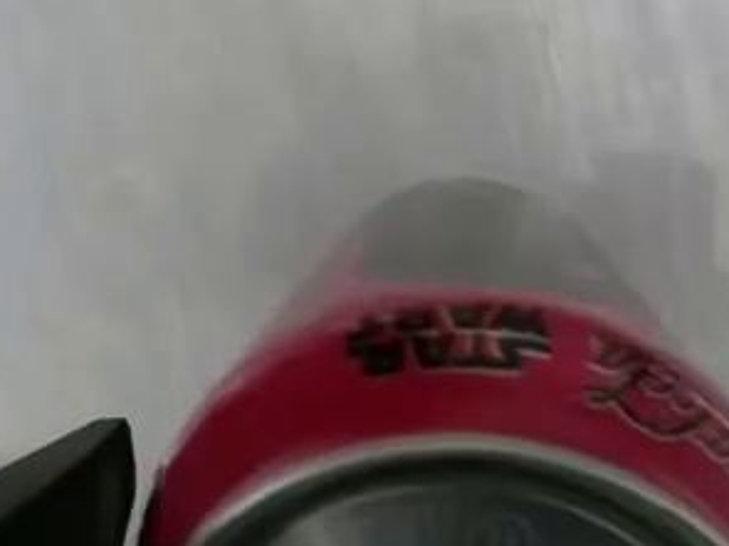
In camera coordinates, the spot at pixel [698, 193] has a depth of 17cm.
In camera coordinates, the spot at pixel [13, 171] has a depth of 19cm.
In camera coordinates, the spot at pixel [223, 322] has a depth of 20cm.
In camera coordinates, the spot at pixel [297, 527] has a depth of 7cm.
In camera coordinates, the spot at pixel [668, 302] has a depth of 18cm.
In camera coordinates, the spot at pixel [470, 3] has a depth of 17cm.
